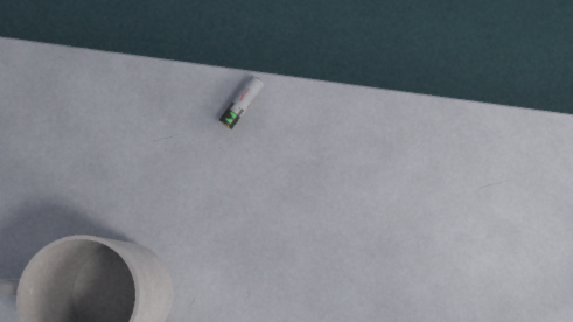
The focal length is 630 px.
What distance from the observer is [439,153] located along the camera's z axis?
0.554 m

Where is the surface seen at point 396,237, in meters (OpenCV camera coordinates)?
(0.096, 0.066, 0.543)

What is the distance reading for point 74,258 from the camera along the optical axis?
1.719 feet

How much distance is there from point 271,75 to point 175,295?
21.2cm

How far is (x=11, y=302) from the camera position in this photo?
55.7 cm

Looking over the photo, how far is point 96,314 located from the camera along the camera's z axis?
54.6 cm

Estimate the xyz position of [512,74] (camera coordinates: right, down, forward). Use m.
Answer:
(0.488, -0.187, 1.346)

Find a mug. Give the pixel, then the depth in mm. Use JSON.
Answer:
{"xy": [90, 295], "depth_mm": 549}

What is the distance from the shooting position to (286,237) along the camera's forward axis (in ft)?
1.805

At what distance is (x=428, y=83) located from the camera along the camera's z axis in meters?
1.355

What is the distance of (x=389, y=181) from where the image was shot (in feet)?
1.813

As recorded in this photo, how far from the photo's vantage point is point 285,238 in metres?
0.550

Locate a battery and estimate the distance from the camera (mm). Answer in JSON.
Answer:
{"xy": [242, 102], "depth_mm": 560}
